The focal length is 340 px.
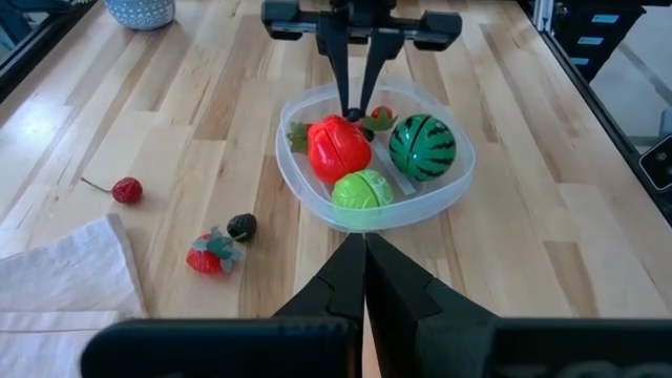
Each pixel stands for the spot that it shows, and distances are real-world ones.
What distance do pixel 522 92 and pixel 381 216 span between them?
317 mm

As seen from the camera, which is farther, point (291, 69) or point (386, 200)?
point (291, 69)

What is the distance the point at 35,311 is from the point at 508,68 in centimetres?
59.3

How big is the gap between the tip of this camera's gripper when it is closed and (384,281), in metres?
0.03

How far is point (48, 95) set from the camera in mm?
413

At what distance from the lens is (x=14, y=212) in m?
0.31

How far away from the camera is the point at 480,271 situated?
0.29 metres

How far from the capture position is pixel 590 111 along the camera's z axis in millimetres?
434

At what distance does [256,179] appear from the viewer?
34.7 centimetres

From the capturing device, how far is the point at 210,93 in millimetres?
428

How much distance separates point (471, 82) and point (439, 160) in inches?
8.90

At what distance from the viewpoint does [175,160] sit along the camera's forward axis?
35.8 centimetres

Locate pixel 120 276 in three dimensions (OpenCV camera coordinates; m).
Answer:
(-0.177, 0.067, 0.273)

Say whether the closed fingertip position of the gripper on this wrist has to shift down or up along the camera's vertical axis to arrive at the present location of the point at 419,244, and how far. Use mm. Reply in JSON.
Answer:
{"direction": "down", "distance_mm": 26}

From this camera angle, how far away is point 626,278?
0.961ft

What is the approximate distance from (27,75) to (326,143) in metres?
0.43

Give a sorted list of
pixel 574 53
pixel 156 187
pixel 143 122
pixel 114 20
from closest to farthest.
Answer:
pixel 156 187, pixel 143 122, pixel 114 20, pixel 574 53

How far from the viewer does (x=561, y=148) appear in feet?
1.28

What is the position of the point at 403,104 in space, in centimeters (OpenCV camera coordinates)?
(7.1, -9.8, 37.3)

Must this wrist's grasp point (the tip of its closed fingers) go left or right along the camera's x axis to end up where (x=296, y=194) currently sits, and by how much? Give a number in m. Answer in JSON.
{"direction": "left", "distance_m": 0.050}

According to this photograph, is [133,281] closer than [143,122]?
Yes

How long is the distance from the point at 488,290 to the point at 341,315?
0.864 feet

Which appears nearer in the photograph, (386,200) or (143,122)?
(386,200)

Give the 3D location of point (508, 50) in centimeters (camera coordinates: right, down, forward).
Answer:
(26.2, -22.0, 52.0)

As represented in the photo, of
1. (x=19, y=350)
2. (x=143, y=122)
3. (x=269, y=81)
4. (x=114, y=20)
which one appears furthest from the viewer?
(x=114, y=20)

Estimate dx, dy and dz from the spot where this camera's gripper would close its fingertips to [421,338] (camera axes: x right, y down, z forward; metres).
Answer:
(0.004, 0.005, -0.054)

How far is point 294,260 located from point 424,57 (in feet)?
1.21
